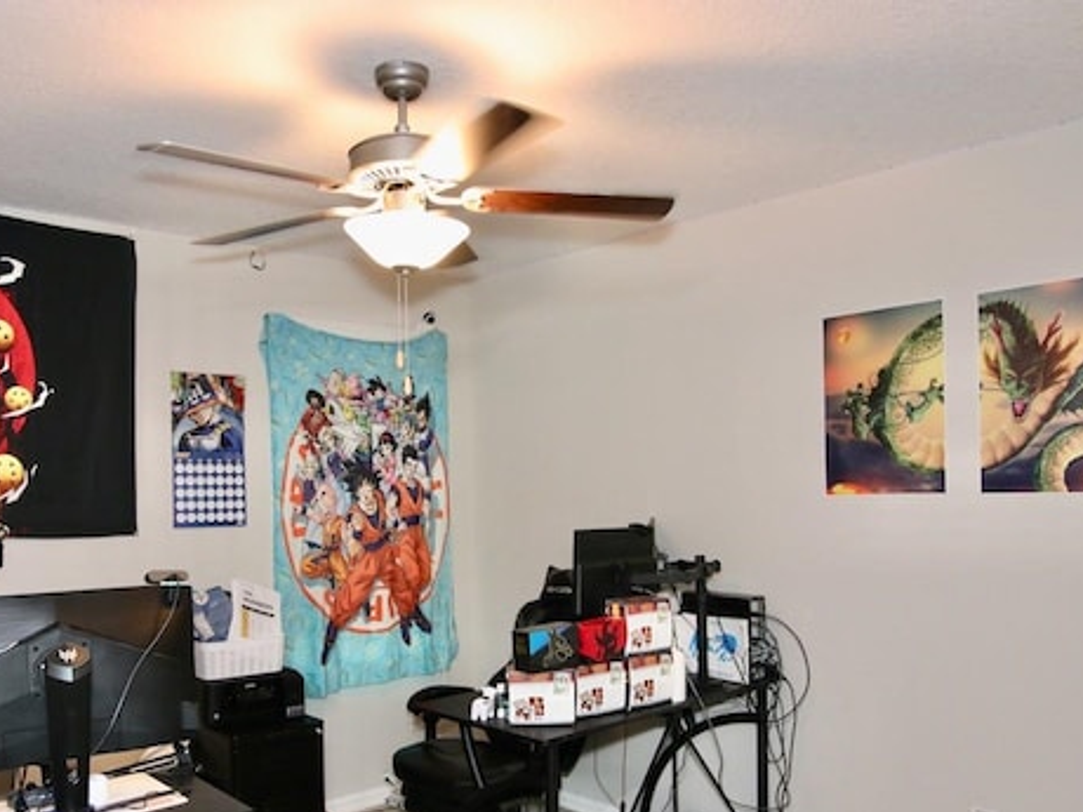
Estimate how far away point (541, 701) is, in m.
2.820
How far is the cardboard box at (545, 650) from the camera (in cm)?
285.9
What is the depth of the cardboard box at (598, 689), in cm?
290.4
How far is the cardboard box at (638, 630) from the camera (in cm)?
306.8
